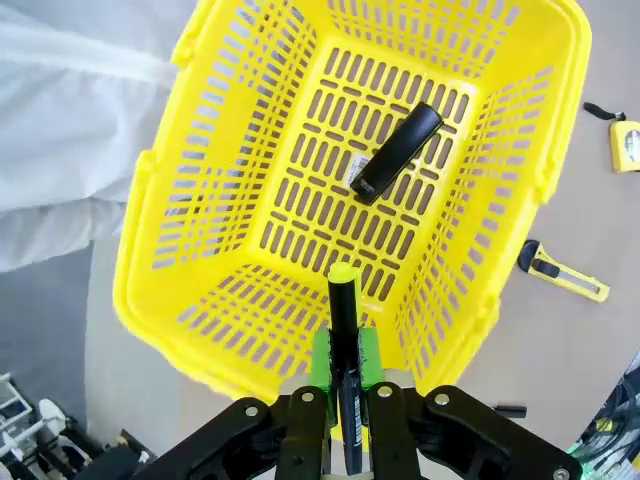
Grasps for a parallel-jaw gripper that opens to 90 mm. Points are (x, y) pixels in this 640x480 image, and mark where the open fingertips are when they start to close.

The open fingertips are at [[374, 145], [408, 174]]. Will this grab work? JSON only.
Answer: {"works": true}

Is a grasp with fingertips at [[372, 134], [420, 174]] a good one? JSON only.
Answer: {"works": true}

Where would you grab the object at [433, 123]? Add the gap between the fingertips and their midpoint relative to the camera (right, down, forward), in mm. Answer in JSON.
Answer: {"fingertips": [[376, 138], [414, 171]], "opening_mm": 51, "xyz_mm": [78, -89, 353]}

